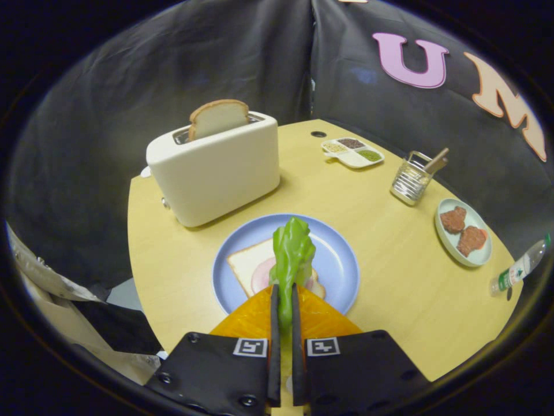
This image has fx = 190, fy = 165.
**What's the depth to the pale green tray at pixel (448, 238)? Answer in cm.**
Approx. 24.6 cm.

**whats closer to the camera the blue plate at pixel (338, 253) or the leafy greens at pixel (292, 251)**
The leafy greens.

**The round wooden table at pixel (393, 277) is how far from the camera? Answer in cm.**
Approx. 24.5 cm.

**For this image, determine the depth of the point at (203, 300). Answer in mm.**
Approx. 231 mm.

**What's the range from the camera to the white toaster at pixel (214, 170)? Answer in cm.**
Approx. 26.9 cm.

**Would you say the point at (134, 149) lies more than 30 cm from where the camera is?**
Yep.

